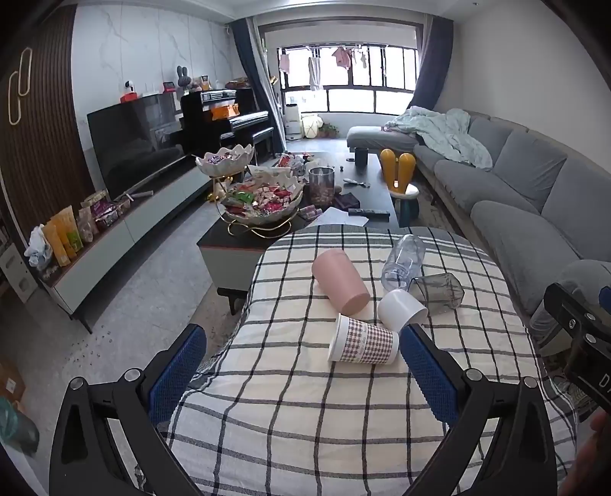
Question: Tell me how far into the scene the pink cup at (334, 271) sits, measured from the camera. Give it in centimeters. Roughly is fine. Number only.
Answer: 40

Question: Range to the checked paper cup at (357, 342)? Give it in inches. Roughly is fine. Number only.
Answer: 12

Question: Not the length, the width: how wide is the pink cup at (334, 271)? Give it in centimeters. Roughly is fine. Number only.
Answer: 7

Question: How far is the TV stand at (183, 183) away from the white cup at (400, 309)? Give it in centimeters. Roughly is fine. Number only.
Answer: 192

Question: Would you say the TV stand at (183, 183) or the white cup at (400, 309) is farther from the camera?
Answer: TV stand

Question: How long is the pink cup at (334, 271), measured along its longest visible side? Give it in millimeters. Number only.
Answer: 121

